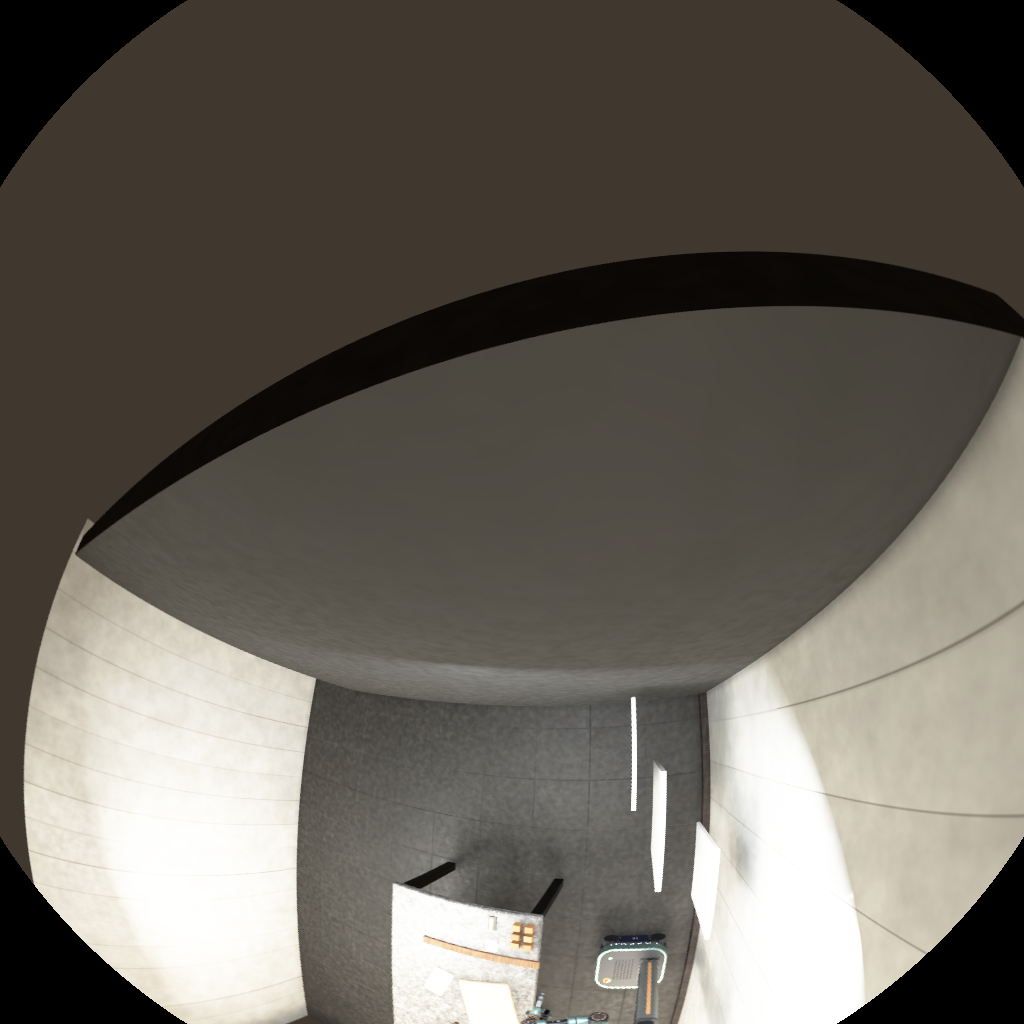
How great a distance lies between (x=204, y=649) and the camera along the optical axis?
2.071m

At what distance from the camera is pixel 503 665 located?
42.68 inches

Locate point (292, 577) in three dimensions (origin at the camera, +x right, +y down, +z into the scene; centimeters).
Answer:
(-40.9, 12.2, 59.0)

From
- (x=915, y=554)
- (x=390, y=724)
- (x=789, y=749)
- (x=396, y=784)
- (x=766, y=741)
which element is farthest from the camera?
(x=390, y=724)

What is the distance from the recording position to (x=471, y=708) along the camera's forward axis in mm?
2632

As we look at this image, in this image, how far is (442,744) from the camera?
8.235 feet

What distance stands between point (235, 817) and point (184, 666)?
4.761 ft

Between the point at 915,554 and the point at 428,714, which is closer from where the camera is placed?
the point at 915,554

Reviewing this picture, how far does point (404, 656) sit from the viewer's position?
1092 millimetres

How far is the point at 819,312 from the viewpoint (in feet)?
0.526

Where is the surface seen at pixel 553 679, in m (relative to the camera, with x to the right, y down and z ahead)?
(0.160, 0.646, 1.304)

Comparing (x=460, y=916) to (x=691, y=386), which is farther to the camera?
(x=460, y=916)

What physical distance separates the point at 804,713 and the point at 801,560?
2.274 ft

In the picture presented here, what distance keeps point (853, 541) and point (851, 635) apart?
1.110ft

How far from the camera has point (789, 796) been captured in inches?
26.27

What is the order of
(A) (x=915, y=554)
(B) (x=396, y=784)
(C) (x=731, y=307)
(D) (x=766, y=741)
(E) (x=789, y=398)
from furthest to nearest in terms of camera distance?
(B) (x=396, y=784) → (D) (x=766, y=741) → (A) (x=915, y=554) → (E) (x=789, y=398) → (C) (x=731, y=307)

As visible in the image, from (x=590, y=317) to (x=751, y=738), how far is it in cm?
173.2

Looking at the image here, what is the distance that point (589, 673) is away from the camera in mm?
1179

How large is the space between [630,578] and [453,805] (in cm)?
282.9

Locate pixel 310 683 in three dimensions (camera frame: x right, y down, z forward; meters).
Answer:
(-2.089, 1.778, 3.104)

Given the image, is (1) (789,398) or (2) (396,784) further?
(2) (396,784)

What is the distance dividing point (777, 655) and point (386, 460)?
1325 millimetres

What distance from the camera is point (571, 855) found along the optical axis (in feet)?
5.709
